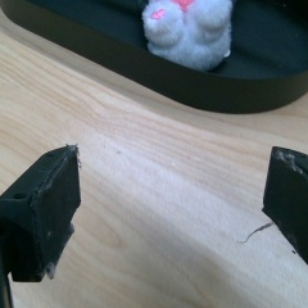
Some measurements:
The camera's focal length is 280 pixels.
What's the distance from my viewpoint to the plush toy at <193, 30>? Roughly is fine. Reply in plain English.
The distance from the camera to the plush toy at <193, 30> is 16 cm.
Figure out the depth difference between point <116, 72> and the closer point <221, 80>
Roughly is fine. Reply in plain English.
The depth of point <116, 72> exceeds that of point <221, 80> by 4 cm.
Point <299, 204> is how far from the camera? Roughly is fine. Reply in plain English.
The camera is separated from point <299, 204> by 8 cm.
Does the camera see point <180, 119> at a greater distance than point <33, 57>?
no
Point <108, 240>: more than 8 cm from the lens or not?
yes
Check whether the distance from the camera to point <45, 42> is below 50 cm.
yes
